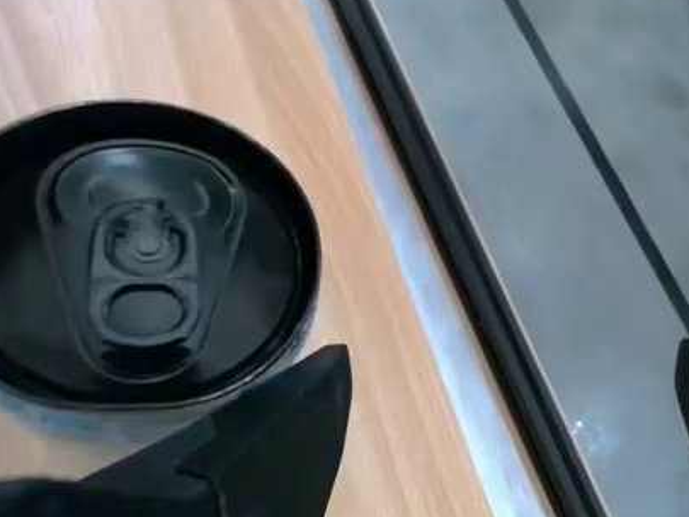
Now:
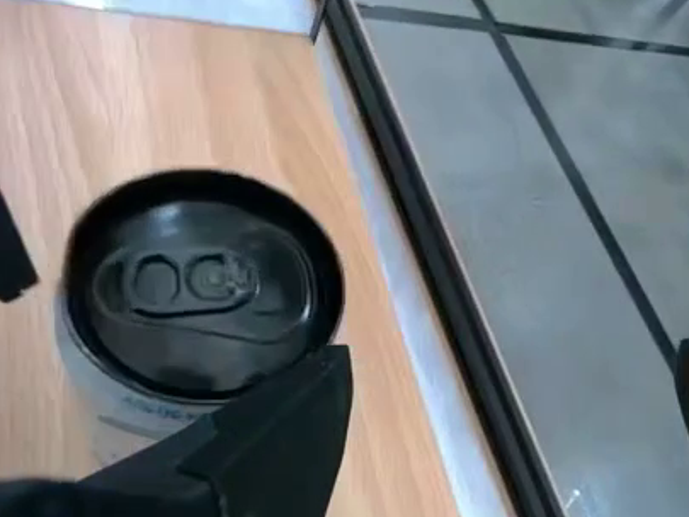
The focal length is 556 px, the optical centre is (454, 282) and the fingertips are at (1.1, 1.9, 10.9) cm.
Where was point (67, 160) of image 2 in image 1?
[10, 75]
